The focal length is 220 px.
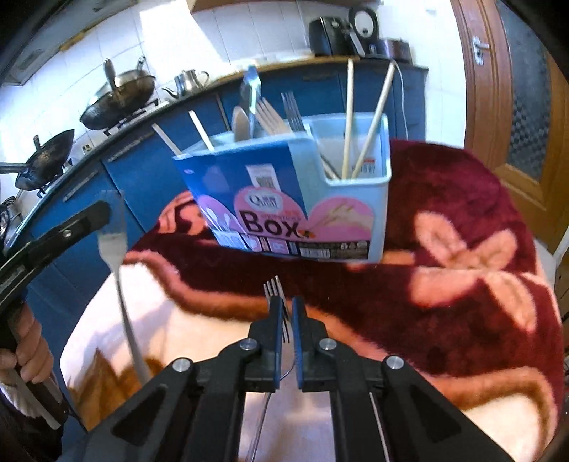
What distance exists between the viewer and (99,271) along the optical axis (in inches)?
20.68

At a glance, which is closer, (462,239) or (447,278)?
(447,278)

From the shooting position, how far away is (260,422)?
10.6cm

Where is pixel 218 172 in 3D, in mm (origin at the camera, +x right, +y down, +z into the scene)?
(-51, -56, 154)

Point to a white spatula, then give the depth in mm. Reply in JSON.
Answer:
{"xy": [117, 255], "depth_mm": 122}

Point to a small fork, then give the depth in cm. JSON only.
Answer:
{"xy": [275, 288], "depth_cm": 17.4}

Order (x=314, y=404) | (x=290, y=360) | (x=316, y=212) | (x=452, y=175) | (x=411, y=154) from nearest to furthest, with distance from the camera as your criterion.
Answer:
1. (x=314, y=404)
2. (x=290, y=360)
3. (x=316, y=212)
4. (x=452, y=175)
5. (x=411, y=154)

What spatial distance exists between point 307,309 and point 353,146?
14.2 cm

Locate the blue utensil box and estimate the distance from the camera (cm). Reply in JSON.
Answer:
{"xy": [295, 198], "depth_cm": 15.0}

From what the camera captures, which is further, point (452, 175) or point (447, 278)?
point (452, 175)

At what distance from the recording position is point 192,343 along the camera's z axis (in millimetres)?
159

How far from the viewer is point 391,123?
88.4 cm

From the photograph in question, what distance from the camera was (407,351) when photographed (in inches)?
4.58

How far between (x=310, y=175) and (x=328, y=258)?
84 millimetres

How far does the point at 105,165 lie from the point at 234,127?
0.533 m

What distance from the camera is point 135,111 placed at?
53.6cm

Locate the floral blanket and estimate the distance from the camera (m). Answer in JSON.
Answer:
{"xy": [462, 220], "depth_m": 0.182}

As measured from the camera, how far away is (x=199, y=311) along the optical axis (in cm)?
18.2

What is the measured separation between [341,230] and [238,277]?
0.102 m

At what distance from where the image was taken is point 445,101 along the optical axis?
0.810 m

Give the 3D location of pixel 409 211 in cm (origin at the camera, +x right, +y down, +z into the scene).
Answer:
(13.8, -4.0, 21.3)
